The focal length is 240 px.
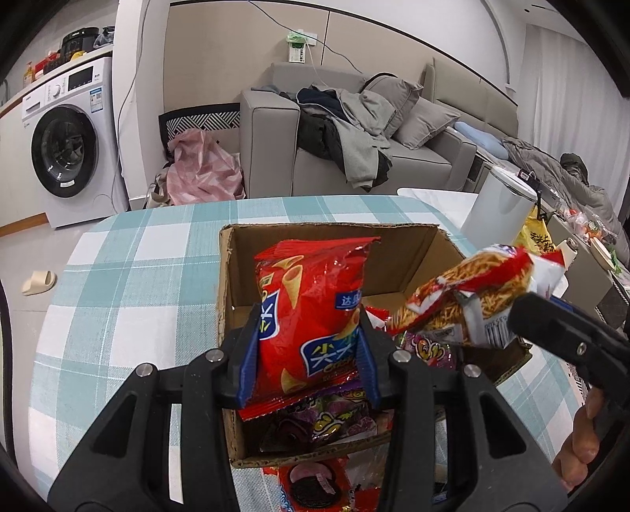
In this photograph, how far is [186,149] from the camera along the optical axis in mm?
1668

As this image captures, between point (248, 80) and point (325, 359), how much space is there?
1.992m

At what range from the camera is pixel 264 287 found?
10.8cm

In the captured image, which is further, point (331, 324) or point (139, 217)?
point (139, 217)

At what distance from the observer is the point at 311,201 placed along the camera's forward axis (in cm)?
54.2

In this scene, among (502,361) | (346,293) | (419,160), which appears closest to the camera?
(346,293)

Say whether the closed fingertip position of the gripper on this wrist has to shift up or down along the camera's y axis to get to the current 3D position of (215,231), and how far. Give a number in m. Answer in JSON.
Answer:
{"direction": "up", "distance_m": 0.065}

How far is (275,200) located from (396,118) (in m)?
1.457

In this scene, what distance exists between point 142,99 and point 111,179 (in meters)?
0.543

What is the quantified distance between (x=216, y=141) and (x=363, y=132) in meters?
1.210

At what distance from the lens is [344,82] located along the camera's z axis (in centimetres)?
156.4

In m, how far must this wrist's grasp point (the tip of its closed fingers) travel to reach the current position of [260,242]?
0.117

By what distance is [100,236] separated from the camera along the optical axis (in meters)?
0.363

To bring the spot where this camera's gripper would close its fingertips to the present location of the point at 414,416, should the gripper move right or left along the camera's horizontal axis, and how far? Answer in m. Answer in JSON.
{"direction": "right", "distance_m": 0.028}

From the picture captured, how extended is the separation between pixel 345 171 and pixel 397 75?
146.5cm

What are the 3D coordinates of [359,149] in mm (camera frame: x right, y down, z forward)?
(270, -522, 1182)

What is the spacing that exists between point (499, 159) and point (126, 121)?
2958 millimetres

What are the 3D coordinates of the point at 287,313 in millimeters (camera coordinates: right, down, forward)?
(-8, 26, 94)

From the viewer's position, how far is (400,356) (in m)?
0.074

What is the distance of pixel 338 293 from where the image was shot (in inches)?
3.55

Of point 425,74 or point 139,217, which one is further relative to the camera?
point 425,74

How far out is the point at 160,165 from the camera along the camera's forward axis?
1.560 metres

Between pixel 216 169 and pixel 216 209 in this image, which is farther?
pixel 216 169

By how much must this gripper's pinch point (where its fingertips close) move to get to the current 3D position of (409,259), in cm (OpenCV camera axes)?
(13.2, -2.1, 16.4)

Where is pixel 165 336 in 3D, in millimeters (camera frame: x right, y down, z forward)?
(-178, 111, 253)

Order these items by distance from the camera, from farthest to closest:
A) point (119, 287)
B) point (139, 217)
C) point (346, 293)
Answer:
point (139, 217)
point (119, 287)
point (346, 293)

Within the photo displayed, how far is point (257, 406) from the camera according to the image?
95 mm
